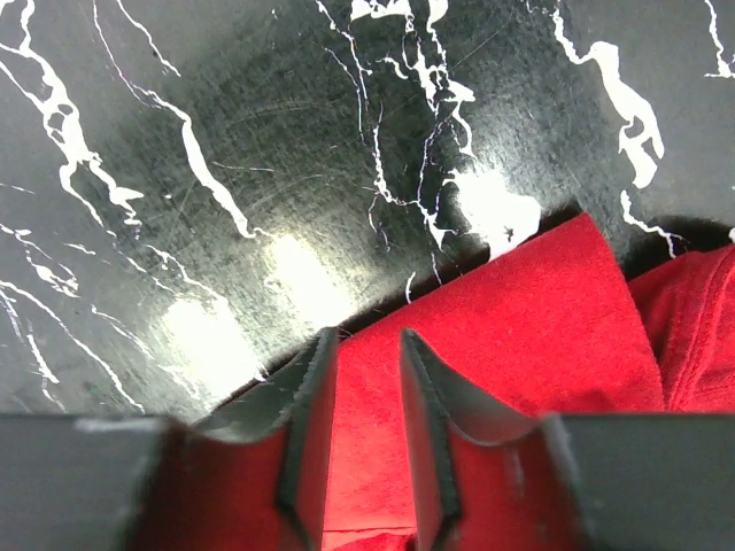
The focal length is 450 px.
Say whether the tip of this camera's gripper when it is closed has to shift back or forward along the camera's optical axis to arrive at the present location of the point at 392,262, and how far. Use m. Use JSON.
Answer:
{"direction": "forward", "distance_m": 0.031}

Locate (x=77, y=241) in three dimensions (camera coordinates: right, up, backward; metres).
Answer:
(-0.125, 0.016, -0.189)

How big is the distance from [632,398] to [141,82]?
0.210 meters

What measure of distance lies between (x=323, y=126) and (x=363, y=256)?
0.051 metres

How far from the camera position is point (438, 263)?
17.9 centimetres

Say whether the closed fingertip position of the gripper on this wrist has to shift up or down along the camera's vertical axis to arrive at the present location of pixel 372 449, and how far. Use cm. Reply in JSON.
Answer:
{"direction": "down", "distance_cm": 5.5}

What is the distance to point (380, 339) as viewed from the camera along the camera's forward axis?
182mm

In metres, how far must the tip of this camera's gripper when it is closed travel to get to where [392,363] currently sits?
0.038

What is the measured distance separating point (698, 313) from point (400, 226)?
0.107 meters

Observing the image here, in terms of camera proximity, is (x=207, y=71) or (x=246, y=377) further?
(x=246, y=377)

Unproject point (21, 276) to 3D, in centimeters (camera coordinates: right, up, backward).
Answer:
(-15.6, 0.2, -19.8)

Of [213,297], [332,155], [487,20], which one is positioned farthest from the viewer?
[213,297]

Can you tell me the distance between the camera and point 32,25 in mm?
157

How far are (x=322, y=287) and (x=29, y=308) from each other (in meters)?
0.138

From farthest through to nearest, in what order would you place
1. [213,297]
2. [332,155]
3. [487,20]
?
[213,297], [332,155], [487,20]

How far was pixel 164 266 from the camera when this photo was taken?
0.190 meters

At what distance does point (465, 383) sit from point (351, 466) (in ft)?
0.416

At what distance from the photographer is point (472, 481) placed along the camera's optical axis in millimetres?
51

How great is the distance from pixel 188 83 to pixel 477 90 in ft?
0.335

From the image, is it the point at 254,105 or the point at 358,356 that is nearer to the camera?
the point at 254,105

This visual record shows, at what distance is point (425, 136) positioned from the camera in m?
0.160

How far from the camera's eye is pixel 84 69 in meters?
0.161

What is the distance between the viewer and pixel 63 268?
19.4 cm

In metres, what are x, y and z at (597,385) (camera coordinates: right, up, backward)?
(0.082, -0.038, -0.162)

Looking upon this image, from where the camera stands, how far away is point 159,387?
0.216m

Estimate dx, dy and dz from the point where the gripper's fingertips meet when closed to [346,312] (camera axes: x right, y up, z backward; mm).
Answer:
(-9, 6, -42)
